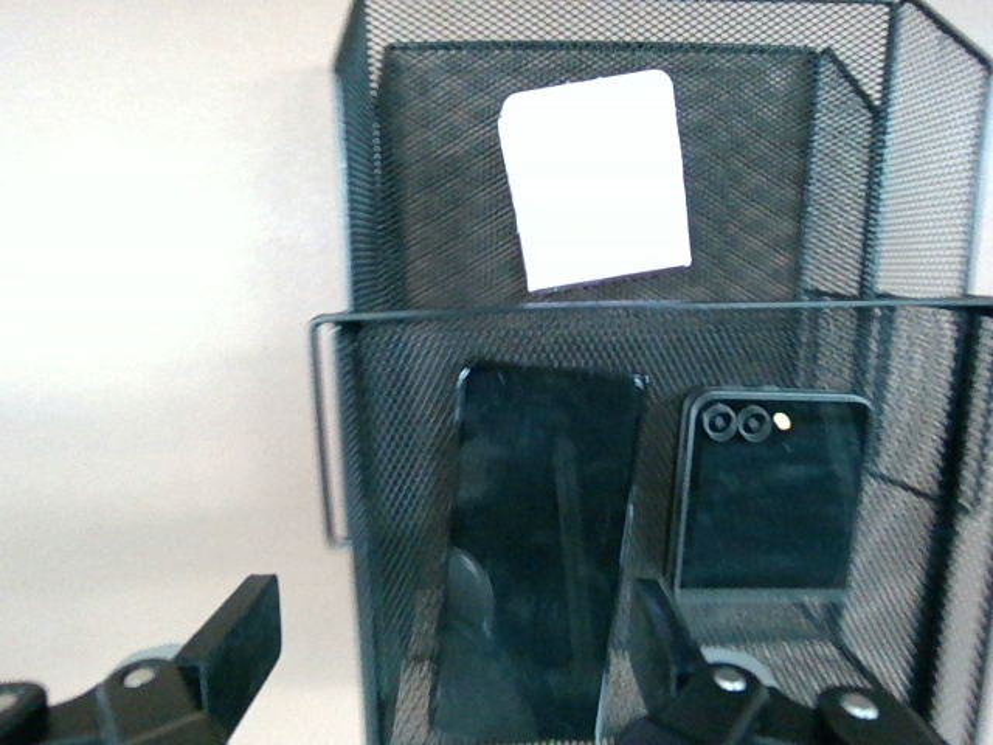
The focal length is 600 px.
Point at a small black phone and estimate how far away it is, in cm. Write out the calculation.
Location: (770, 458)
Opposite edges: (756, 597), (779, 390)
Span in the image = sqrt((779 - 756)**2 + (597 - 390)**2) = 208 px
True span ~ 8.4 cm
Depth = focal length * true span / span in the image = 600 * 8.4 / 208 = 24.2 cm
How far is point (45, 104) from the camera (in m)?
0.318
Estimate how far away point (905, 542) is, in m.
0.270
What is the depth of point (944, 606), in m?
0.250
